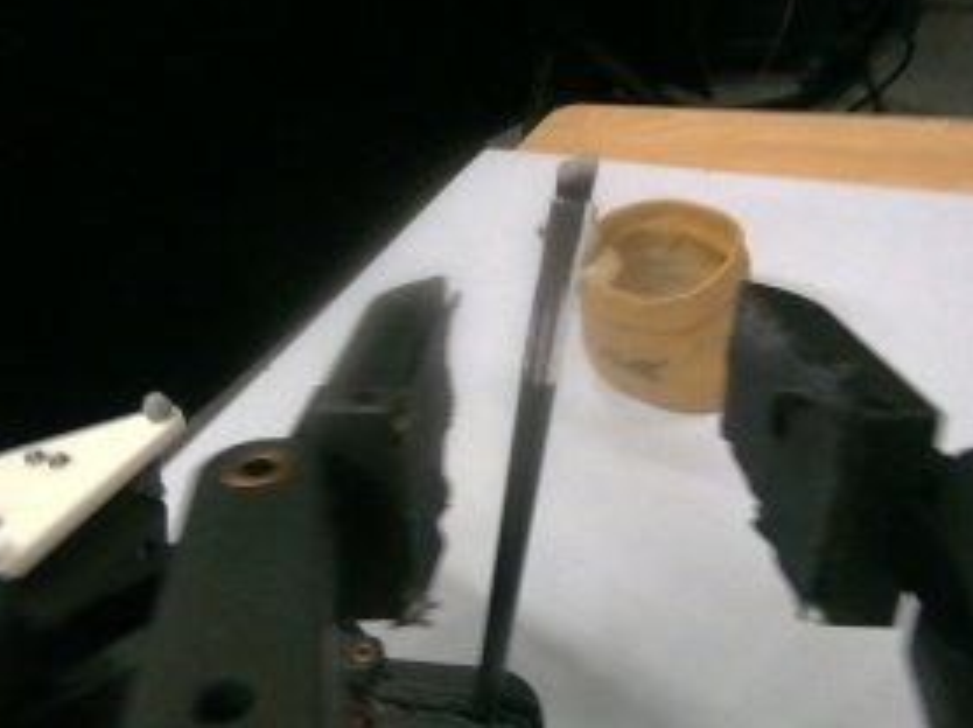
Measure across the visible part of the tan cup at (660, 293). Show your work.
Physical size ~ 9.5 cm
Endpoints: (639, 398), (680, 199)
Size in the image = sqrt((680 - 639)**2 + (398 - 199)**2) = 203 px
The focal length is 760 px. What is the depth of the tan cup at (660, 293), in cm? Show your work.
Distance = focal length * physical size / size in the image = 760 * 9.5 / 203 = 35.6 cm
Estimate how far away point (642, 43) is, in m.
1.593
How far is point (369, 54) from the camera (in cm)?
135.0
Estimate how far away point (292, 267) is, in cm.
137.9
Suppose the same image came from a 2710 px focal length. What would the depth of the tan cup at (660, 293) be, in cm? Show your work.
Distance = focal length * physical size / size in the image = 2710 * 9.5 / 203 = 126.8 cm
